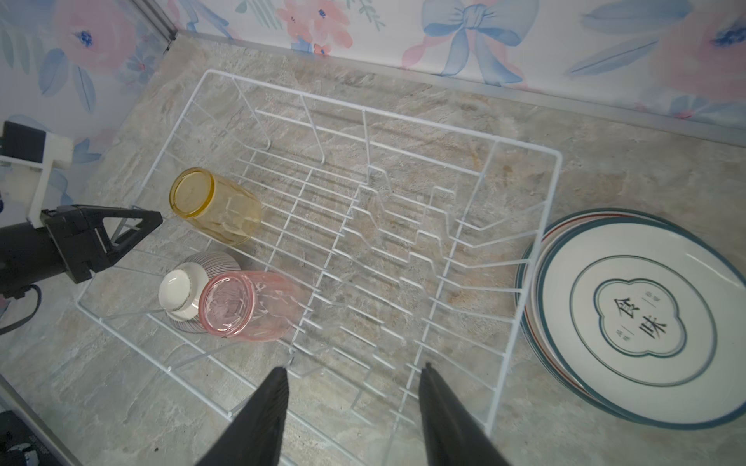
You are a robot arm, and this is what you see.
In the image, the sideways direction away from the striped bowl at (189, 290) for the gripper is right.
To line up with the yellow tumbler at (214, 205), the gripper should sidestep left.
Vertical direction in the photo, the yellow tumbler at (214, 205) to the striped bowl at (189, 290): down.
